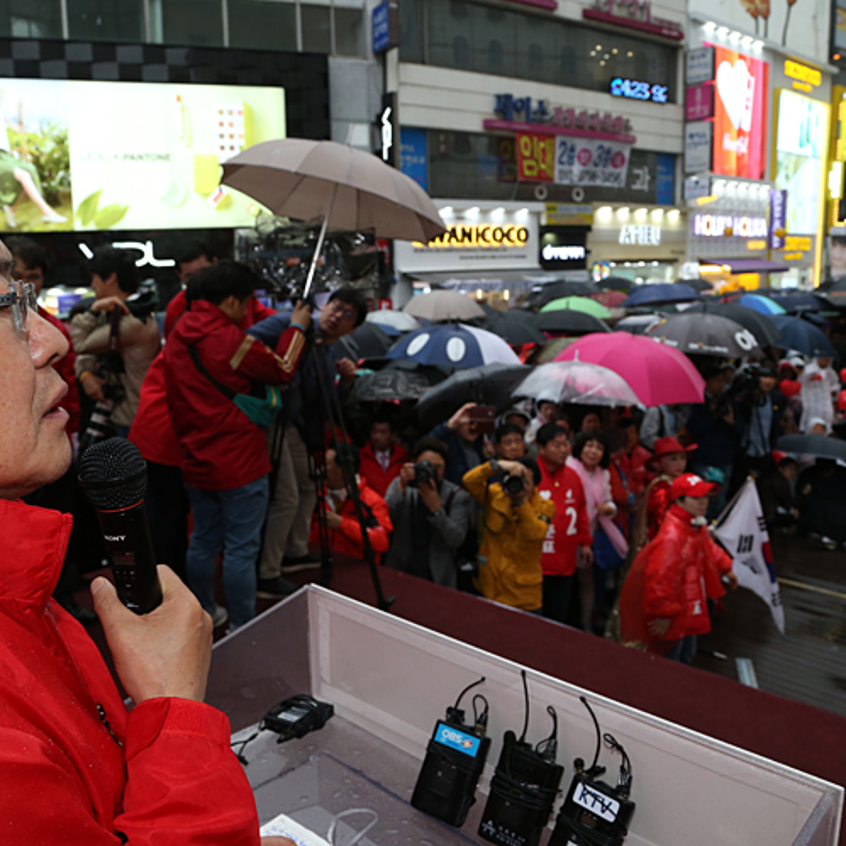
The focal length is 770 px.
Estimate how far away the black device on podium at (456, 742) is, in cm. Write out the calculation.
Edge pixels: (483, 677), (440, 820)
Actual size: about 35.7 cm
Apparent size = sqrt((483 - 440)^2 + (820 - 677)^2) = 149 px
Depth = focal length * actual size / apparent size = 770 * 35.7 / 149 = 184.5 cm
